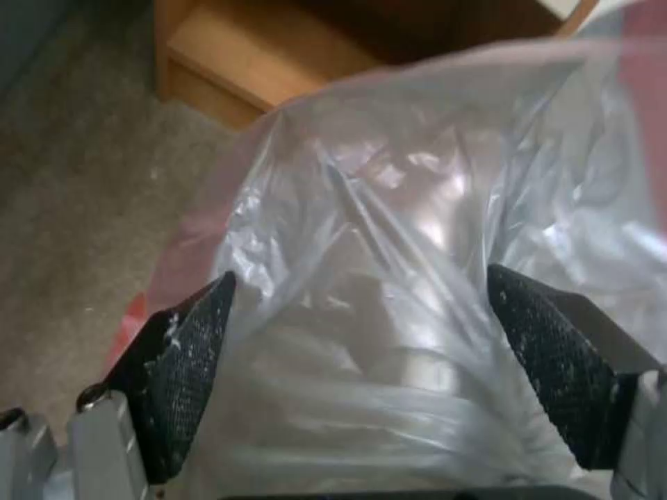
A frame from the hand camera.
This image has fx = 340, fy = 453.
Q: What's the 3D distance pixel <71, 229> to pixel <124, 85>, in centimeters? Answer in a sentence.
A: As the crow flies, pixel <71, 229> to pixel <124, 85> is 17.4 centimeters.
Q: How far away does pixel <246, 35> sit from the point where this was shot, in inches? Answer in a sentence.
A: The distance between the lens and pixel <246, 35> is 18.7 inches.
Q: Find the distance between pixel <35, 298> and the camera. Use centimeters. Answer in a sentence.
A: The distance between the lens and pixel <35, 298> is 32.3 centimeters.
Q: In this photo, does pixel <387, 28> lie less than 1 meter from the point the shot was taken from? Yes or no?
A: yes
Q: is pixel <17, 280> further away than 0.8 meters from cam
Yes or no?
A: no
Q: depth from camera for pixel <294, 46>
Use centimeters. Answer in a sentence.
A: In camera coordinates, pixel <294, 46> has a depth of 50.4 centimeters.
